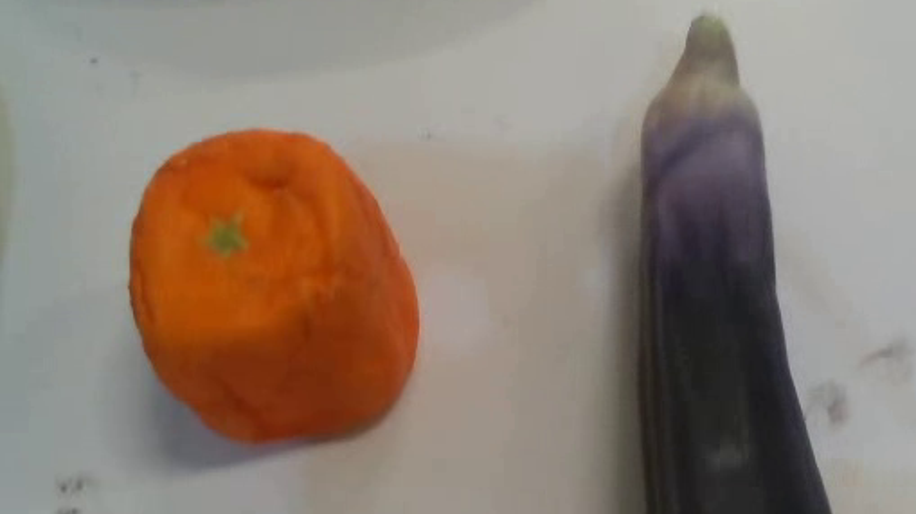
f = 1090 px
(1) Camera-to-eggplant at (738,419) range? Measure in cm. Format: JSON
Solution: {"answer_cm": 23.6}
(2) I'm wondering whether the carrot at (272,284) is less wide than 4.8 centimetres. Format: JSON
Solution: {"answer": false}
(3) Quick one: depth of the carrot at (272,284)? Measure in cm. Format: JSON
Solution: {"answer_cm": 22.0}
